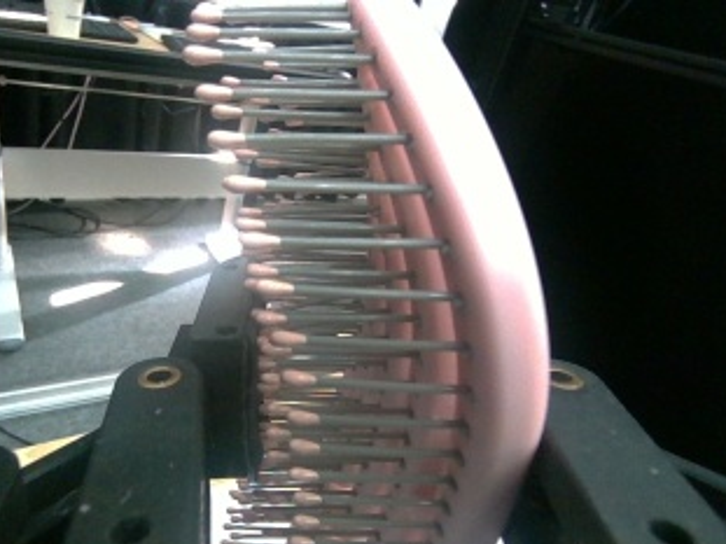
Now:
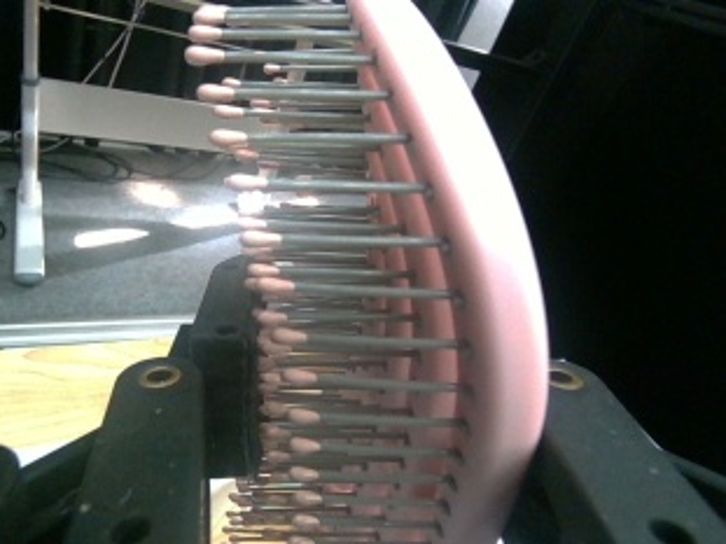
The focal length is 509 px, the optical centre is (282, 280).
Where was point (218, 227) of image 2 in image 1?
[190, 270]
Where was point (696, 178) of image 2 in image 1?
[622, 188]
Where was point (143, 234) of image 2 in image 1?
[117, 285]
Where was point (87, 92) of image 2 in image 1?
[48, 155]
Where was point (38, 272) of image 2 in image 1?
[18, 337]
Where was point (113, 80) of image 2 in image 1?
[72, 142]
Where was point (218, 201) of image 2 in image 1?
[187, 243]
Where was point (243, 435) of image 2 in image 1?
on the gripper
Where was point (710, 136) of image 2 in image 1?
[628, 150]
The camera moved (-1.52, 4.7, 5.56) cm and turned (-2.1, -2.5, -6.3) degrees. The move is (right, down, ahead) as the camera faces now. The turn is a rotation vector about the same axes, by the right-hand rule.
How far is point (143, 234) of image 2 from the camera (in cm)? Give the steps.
Same point in image 1: (117, 285)
Lens distortion: small
Corrected for the turn = (117, 285) rotated by (2.1, 2.5, 6.3) degrees = (142, 250)
Shift in y = 250 - 234 = 16 px
Pixels from centre = 250 - 280 = -30 px
Depth = (focal length * move down - pixels from centre * move ahead) / shift = (509 * 4.7 - (-30) * 5.56) / 16 = (2392.3 - (-166.8)) / 16 = 2559.1 / 16 = 159.9 cm
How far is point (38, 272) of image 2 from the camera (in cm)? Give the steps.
Same point in image 1: (18, 337)
Lens distortion: small
Corrected for the turn = (18, 337) rotated by (2.1, 2.5, 6.3) degrees = (43, 290)
Shift in y = 290 - 272 = 18 px
Pixels from centre = 290 - 280 = 10 px
Depth = (focal length * move down - pixels from centre * move ahead) / shift = (509 * 4.7 - 10 * 5.56) / 18 = (2392.3 - 55.6) / 18 = 2336.7 / 18 = 129.8 cm
